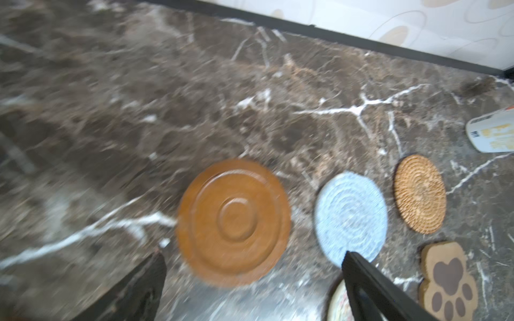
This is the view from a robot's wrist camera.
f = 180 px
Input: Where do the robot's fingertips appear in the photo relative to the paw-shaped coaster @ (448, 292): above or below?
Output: above
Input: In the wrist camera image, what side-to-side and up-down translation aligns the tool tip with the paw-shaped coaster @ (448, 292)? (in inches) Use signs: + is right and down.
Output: [11, 7]
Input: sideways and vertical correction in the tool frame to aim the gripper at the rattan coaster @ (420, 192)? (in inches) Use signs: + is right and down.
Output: [10, 3]
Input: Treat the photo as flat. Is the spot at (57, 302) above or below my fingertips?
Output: below
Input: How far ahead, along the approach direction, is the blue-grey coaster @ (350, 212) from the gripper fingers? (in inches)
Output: 4
